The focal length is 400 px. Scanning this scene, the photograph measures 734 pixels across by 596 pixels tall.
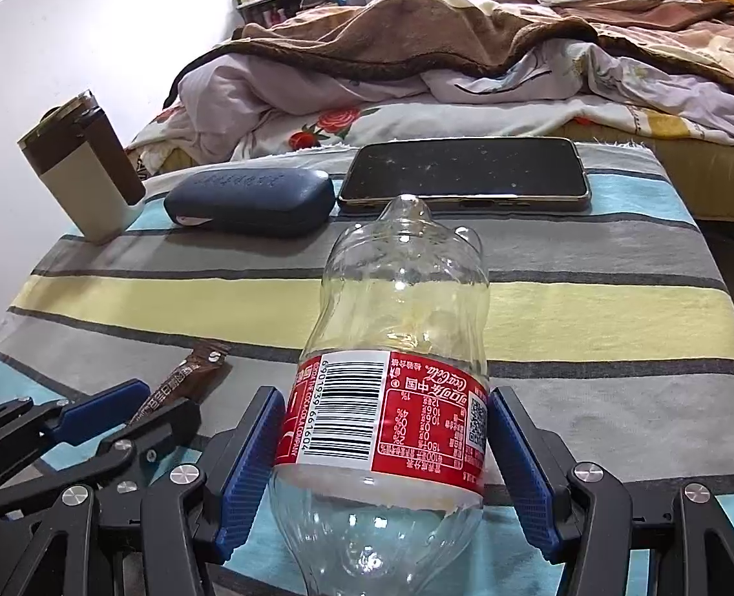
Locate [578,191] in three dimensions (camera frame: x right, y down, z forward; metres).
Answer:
(0.124, -0.063, 0.204)

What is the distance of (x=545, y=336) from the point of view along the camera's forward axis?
0.505ft

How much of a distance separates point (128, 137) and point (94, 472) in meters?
1.72

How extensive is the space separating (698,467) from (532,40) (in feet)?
2.28

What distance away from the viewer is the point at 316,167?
0.29 metres

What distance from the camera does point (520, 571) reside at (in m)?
0.10

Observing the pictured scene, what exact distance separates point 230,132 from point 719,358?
72.8 centimetres

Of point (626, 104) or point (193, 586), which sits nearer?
point (193, 586)

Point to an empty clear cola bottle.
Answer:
(398, 288)

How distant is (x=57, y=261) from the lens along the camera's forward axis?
32.1 centimetres

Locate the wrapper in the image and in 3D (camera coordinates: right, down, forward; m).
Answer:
(198, 369), at (-0.080, 0.034, 0.175)

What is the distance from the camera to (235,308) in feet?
0.69

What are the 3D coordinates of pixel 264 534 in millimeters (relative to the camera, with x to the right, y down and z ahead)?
(-38, 87, 125)

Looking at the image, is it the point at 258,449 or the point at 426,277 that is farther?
the point at 426,277

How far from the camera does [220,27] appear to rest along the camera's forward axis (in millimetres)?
1811

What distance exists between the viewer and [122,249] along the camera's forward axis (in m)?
0.29

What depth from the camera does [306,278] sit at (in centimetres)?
21.4

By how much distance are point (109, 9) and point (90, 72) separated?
0.33 metres

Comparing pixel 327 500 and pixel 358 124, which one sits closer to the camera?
pixel 327 500
